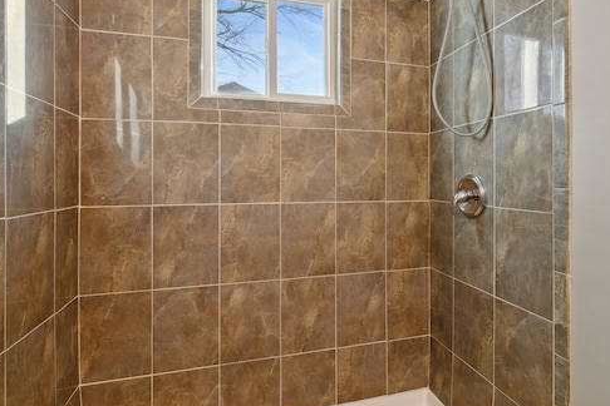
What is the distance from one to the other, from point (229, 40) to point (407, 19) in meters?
0.93

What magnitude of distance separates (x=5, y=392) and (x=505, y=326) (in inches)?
62.1

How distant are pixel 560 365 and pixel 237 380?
4.34 ft

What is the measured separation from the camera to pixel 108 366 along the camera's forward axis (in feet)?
5.34

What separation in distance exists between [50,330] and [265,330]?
2.64 ft

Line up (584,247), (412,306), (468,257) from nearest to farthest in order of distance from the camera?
(584,247), (468,257), (412,306)

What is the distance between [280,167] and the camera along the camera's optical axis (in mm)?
1698

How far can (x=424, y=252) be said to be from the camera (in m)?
1.86

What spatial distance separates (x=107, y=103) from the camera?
155 centimetres

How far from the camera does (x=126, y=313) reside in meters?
1.63

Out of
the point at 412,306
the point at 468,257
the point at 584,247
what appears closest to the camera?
the point at 584,247

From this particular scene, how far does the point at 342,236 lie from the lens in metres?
1.78

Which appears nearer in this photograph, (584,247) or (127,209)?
(584,247)

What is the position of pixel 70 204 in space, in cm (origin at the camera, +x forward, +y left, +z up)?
(150, 91, 0)

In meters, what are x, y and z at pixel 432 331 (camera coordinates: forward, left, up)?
(1.87, -0.69, -0.69)

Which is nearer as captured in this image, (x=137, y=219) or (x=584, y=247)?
(x=584, y=247)

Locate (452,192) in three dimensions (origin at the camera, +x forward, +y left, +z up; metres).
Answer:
(1.62, -0.71, 0.05)

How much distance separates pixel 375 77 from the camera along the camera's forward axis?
1.75 metres

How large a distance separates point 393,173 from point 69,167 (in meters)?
1.41

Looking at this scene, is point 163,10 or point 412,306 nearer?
point 163,10

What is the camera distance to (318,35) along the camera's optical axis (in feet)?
5.87

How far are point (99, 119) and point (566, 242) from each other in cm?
181

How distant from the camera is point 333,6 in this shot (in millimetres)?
1756
